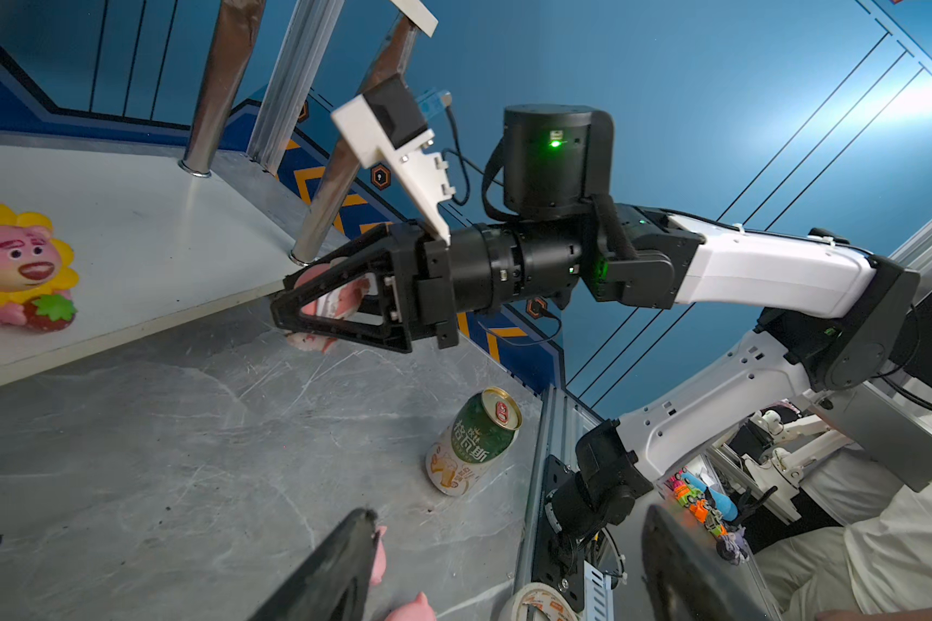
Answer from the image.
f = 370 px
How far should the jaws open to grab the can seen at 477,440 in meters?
approximately 0.06 m
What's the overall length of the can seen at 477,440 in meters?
approximately 0.12 m
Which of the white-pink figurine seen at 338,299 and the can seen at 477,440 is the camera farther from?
the can
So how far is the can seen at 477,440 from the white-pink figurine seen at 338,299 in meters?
approximately 0.21 m
